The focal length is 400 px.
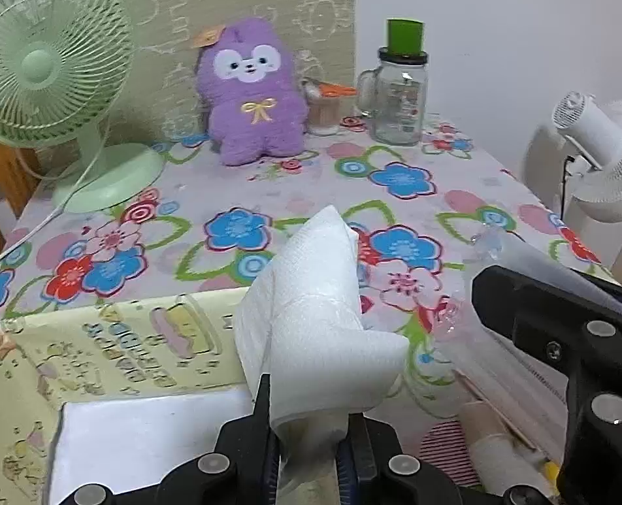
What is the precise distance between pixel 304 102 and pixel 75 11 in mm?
337

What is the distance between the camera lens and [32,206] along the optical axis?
49.1 centimetres

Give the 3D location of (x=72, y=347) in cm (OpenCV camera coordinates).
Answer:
(-14.6, 5.6, 21.0)

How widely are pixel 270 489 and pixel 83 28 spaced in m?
0.431

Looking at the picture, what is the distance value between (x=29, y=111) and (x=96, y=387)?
30.6 cm

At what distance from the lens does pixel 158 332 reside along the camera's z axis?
0.708 feet

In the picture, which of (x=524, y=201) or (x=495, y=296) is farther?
(x=524, y=201)

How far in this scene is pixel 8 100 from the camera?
31.3cm

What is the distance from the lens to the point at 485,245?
0.380ft

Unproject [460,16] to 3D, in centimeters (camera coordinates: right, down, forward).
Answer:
(27.0, -43.1, 60.1)

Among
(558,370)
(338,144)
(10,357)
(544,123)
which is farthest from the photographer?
(544,123)

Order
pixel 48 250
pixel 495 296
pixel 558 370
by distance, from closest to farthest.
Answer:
pixel 558 370
pixel 495 296
pixel 48 250

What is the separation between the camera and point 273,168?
0.526 meters

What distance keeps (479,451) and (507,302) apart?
177mm

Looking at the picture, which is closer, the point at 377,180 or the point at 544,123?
the point at 377,180

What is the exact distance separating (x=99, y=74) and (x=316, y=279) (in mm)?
386

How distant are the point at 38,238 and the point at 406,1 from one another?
664 millimetres

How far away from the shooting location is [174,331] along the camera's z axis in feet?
0.712

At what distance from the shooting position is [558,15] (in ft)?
2.022

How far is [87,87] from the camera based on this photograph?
1.160ft

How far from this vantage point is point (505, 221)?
432 millimetres

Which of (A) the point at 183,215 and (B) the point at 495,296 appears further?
(A) the point at 183,215

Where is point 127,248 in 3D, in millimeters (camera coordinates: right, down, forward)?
(-199, -7, 404)
